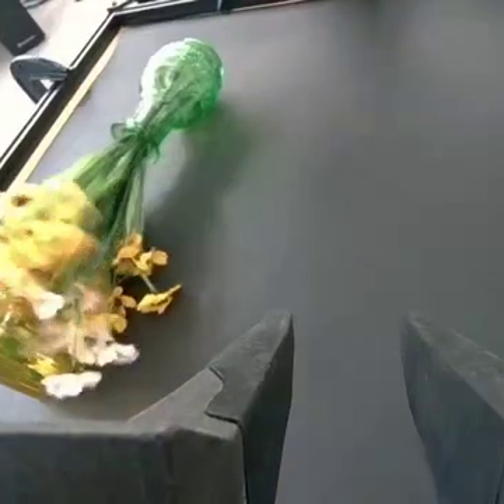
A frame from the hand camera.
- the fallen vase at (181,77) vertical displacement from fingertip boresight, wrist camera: 0.068 m up.
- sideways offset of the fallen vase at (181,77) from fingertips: 0.134 m to the left.
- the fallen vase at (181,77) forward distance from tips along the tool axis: 0.361 m.
